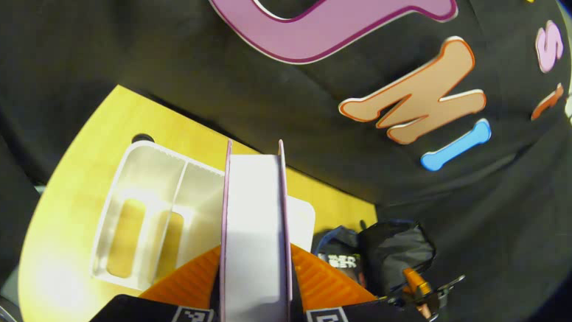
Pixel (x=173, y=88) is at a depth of 470 millimetres.
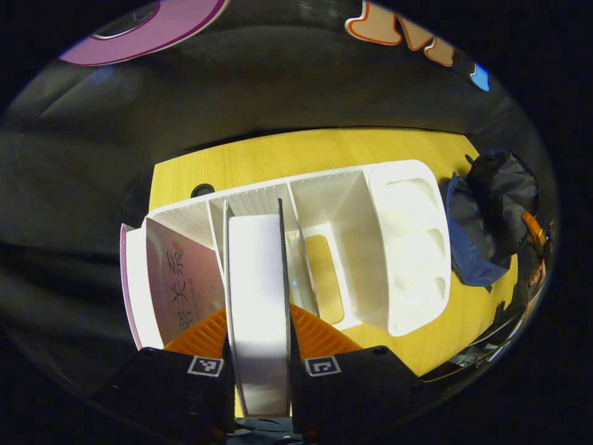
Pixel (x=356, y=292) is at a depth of 293 millimetres.
